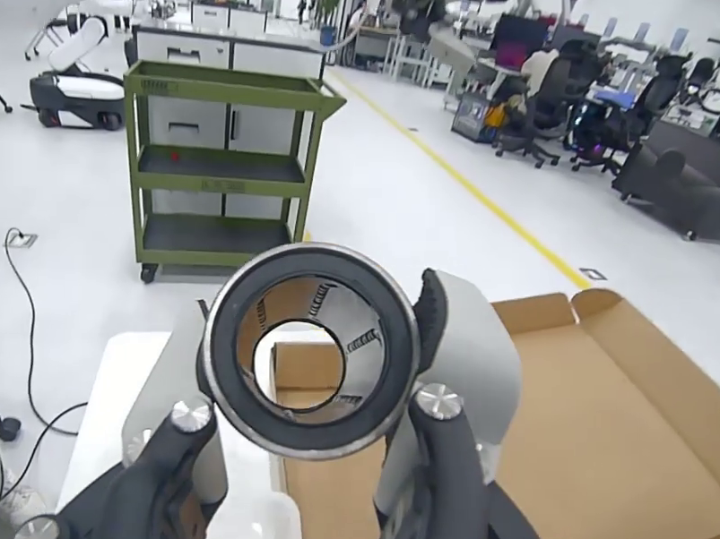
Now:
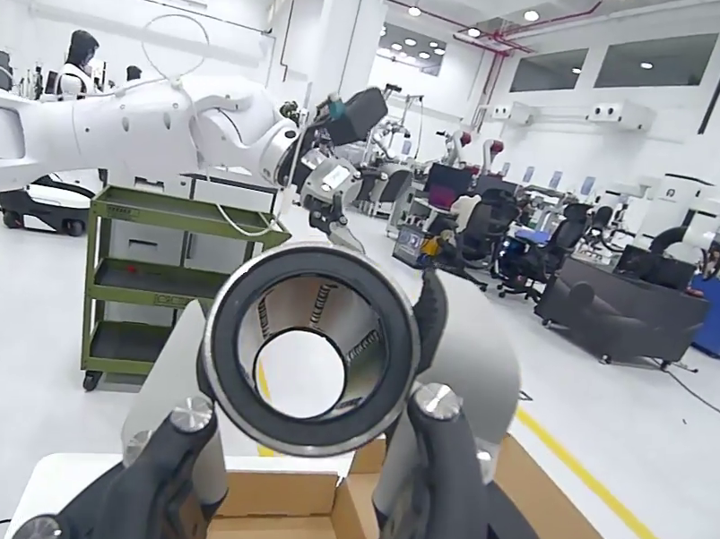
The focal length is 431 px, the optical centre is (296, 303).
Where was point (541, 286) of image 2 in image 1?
[622, 157]
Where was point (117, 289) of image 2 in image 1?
[163, 176]
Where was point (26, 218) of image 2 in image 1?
[61, 115]
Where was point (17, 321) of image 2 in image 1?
[70, 220]
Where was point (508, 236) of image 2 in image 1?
[587, 99]
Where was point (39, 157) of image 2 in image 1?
out of view
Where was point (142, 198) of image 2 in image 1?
[177, 70]
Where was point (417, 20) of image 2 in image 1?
out of view
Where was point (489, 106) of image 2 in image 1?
out of view
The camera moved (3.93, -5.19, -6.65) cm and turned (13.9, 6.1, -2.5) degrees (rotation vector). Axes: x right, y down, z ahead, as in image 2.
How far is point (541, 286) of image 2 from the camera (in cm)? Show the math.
Same point in image 1: (622, 157)
Lens distortion: too large to triangulate
Depth ≈ 407.3 cm
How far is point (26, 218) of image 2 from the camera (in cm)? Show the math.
Same point in image 1: (61, 115)
Lens distortion: small
Without the rotation = (61, 115) rotated by (-13.9, -6.1, 2.5) degrees = (25, 211)
Parallax in y = 211 - 218 = -7 px, too small to triangulate
Depth ≈ 319.7 cm
